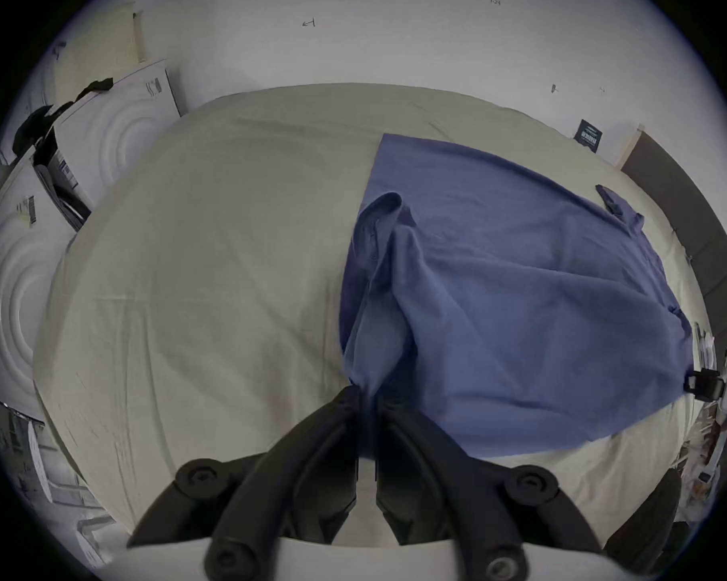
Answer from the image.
Tell me which of the spot at (480, 324) and the spot at (448, 172) sits nearer to the lens. Use a full sentence.
=> Of the spot at (480, 324) and the spot at (448, 172), the one in front from the camera's view is the spot at (480, 324).
From where this photo was taken, how far away is the spot at (448, 111)? Use a full sentence.
=> The spot at (448, 111) has a depth from the camera of 37.6 cm.
Say the depth of the spot at (543, 293). Use a full sentence.
=> The range from the camera to the spot at (543, 293) is 14.6 cm.
Tell me the distance from the camera to the spot at (519, 202). Tell me briefly.
=> The depth of the spot at (519, 202) is 20.0 cm.
